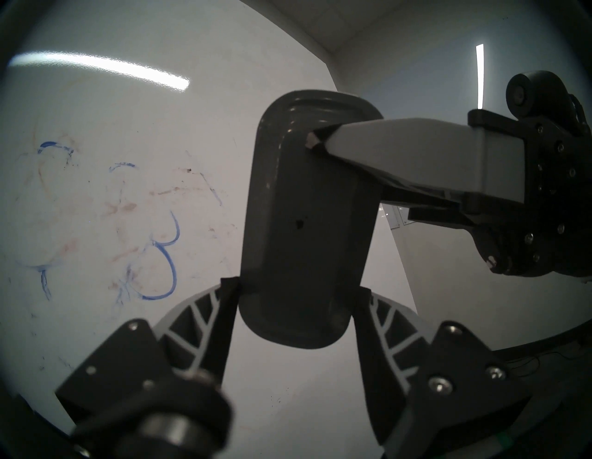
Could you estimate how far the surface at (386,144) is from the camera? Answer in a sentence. In camera coordinates, the surface at (386,144) has a depth of 2.9 inches.
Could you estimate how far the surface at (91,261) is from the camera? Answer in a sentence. In camera coordinates, the surface at (91,261) has a depth of 5.8 inches.
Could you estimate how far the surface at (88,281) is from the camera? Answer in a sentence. In camera coordinates, the surface at (88,281) has a depth of 5.6 inches.
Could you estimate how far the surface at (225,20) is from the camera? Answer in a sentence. In camera coordinates, the surface at (225,20) has a depth of 14.9 inches.
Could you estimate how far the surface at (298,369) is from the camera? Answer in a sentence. In camera coordinates, the surface at (298,369) has a depth of 10.1 inches.
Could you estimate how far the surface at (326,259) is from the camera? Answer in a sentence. In camera coordinates, the surface at (326,259) has a depth of 4.1 inches.
